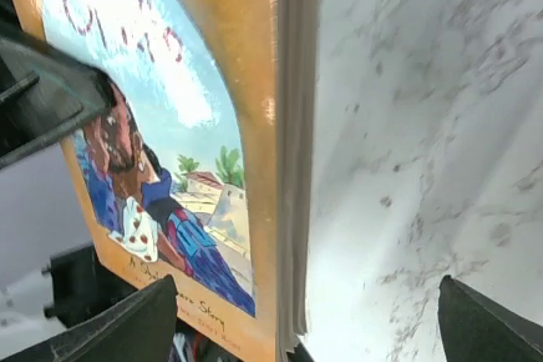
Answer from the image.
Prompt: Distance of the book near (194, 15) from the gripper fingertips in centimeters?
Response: 8.7 centimeters

